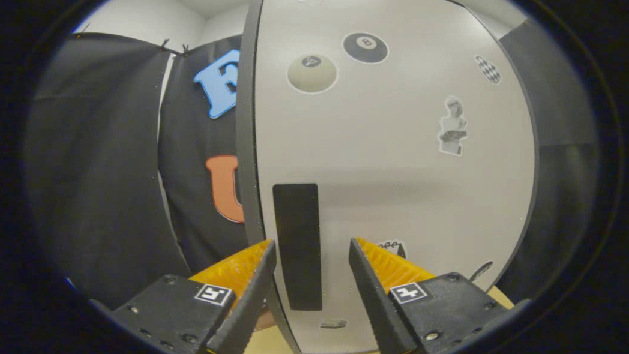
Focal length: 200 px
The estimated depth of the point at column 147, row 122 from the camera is 722 mm.
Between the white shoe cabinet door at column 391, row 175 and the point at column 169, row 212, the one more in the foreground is the white shoe cabinet door at column 391, row 175.
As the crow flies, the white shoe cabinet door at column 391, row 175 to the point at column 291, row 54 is 153 mm.
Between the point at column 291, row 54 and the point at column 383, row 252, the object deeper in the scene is the point at column 291, row 54.
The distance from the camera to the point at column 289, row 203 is 161 mm.
